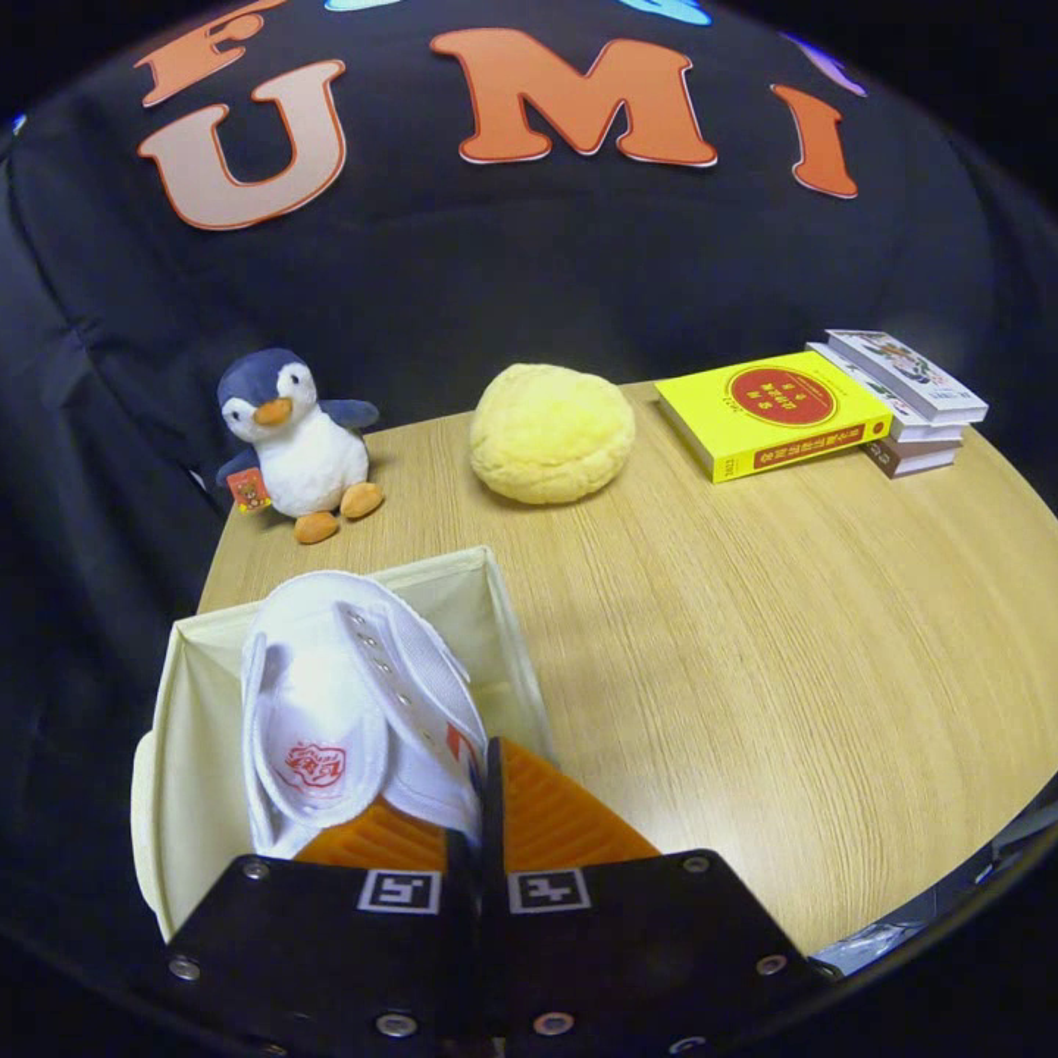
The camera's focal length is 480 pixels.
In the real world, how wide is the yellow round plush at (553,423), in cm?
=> 15.3
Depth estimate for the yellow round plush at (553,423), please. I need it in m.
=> 0.406
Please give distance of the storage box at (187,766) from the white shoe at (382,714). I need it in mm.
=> 191
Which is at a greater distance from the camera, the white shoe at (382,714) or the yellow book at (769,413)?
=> yellow book
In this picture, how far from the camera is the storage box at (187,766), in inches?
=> 8.4
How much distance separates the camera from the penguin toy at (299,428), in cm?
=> 44.6
